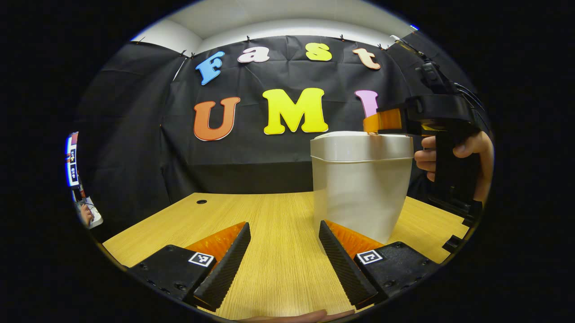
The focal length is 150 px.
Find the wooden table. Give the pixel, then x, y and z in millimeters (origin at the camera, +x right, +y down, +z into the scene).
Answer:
(251, 220), at (-106, 197, 413)

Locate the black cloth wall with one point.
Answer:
(134, 135)

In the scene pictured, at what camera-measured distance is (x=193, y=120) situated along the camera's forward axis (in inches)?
26.40

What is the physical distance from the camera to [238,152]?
682 mm

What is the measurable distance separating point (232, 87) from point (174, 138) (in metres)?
0.48

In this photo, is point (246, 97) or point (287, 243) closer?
point (287, 243)

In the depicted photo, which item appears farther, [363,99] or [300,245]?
[363,99]

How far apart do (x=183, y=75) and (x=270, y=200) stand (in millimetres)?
1144

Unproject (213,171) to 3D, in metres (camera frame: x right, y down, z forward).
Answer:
(-0.374, 0.035, 0.675)

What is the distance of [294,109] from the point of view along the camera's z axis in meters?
0.69

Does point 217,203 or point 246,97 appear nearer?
point 217,203

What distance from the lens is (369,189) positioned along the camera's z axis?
0.20 meters

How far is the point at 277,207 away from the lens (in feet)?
1.66

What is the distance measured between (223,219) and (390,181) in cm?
46.7

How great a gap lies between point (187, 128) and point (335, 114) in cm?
83.8

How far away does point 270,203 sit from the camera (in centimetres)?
54.6

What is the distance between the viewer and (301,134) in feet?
2.25

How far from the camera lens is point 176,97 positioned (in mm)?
634

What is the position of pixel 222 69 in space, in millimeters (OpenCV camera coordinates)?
(-419, -724, 680)
